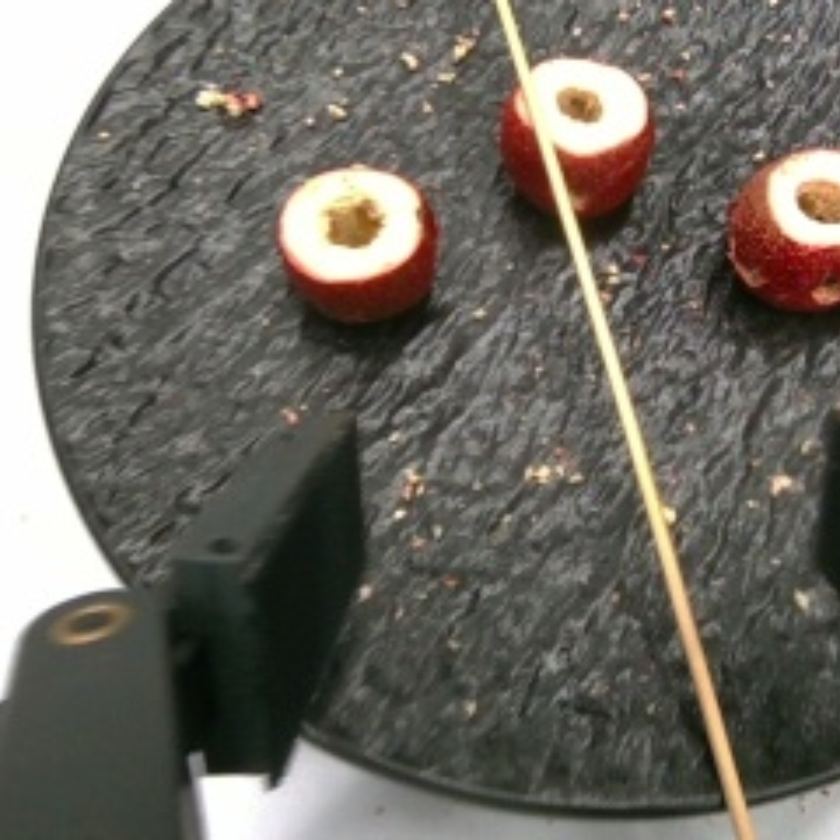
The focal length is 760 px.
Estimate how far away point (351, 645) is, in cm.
11.9
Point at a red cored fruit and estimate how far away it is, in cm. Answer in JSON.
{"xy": [810, 208], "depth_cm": 14.7}
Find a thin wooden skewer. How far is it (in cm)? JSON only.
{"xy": [719, 736], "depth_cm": 10.8}
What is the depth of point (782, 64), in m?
0.17
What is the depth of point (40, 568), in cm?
14.2
